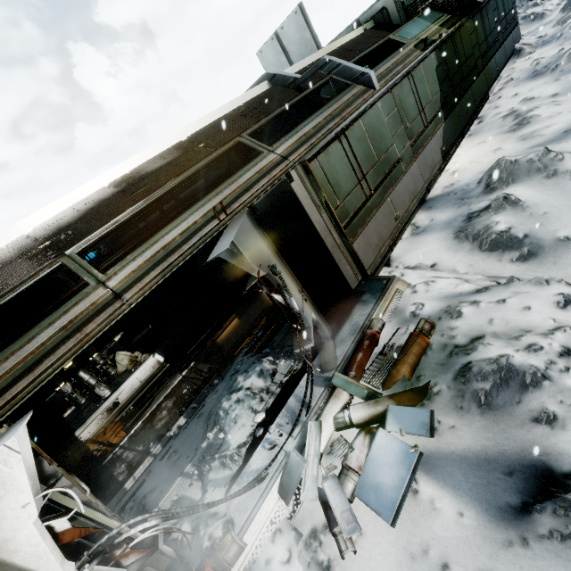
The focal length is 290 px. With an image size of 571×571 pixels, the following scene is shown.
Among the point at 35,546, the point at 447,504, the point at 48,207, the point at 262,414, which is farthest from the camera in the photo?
the point at 48,207

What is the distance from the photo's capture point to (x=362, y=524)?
3150mm

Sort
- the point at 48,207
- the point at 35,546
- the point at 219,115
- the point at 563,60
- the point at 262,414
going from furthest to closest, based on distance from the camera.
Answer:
the point at 563,60 → the point at 219,115 → the point at 48,207 → the point at 262,414 → the point at 35,546

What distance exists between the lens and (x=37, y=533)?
236 cm

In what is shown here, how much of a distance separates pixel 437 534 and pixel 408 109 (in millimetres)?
8289

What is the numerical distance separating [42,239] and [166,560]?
5044mm

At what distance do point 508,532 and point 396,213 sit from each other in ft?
19.0

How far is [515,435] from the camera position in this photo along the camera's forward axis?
2.94 m

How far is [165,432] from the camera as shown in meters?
6.58

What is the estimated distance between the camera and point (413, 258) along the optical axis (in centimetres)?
616

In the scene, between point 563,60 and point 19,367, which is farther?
point 563,60

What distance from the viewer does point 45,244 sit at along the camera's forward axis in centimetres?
470

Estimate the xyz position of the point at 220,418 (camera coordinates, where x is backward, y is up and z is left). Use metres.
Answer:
(-5.05, -2.36, 1.14)

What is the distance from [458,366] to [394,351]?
32.4 inches

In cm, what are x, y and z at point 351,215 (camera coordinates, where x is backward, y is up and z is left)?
(-570, 140, -131)

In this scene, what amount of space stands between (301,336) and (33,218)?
514cm

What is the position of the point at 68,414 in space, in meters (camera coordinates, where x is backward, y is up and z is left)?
(-9.52, -4.30, 7.25)

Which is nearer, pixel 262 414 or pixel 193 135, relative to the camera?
pixel 262 414

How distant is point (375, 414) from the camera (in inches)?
146

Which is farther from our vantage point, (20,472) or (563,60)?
(563,60)

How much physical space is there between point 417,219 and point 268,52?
1379 centimetres

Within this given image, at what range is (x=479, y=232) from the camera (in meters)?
5.52

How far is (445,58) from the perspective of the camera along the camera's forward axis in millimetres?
8609
